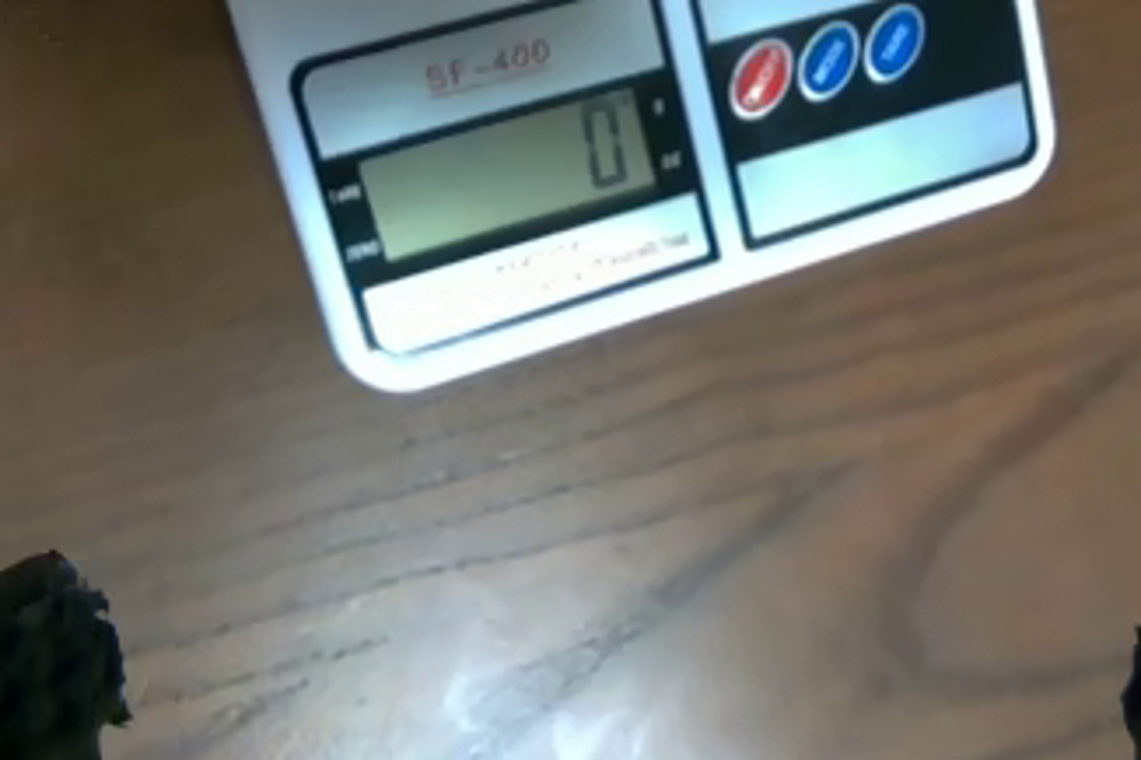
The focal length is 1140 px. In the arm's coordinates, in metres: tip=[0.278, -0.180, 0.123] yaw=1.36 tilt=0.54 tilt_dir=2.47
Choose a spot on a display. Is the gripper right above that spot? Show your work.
Display: pixel (523, 180)
Where the gripper would land: (451, 424)
Error right in the picture ~ 0.010 m
Error up in the picture ~ 0.047 m
Picture right, in the arm's axes = (cos(yaw), sin(yaw)) = (cos(1.36), sin(1.36)) = (0.209, 0.978)
Picture up, in the arm's axes = (-sin(yaw), cos(yaw)) = (-0.978, 0.209)
Move = error right * picture right + error up * picture up = 0.010 * (0.209, 0.978) + 0.047 * (-0.978, 0.209) = (-0.044, 0.020) m
Goal = tip + move = (0.278, -0.180) + (-0.044, 0.020) = (0.234, -0.160) m
Distance to move = sqrt((-0.044)**2 + 0.020**2) = 0.048 m
Lined up (within 0.02 m)? 0.048 >= 0.02, so no
